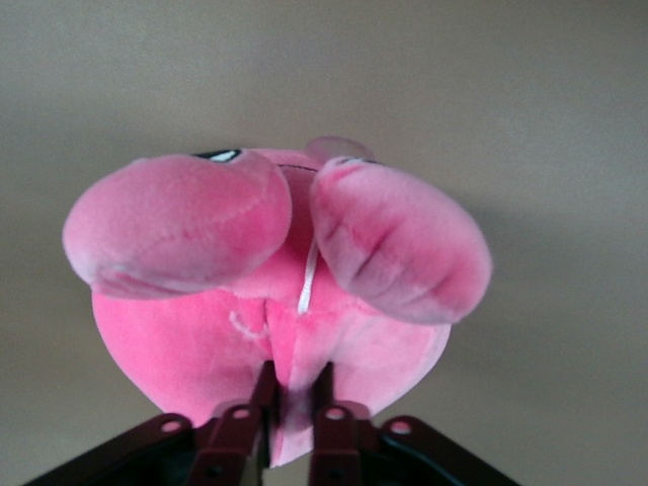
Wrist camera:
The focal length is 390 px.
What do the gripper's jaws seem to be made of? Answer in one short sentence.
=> They look like hard black plastic or metal.
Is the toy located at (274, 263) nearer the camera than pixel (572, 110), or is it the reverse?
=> Going with the toy located at (274, 263).
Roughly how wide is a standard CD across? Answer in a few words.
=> About 12 centimetres.
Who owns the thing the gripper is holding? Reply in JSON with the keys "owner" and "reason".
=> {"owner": null, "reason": "The photo can't show who owns it."}
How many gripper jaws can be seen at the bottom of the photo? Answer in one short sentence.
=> There are two gripper jaws.
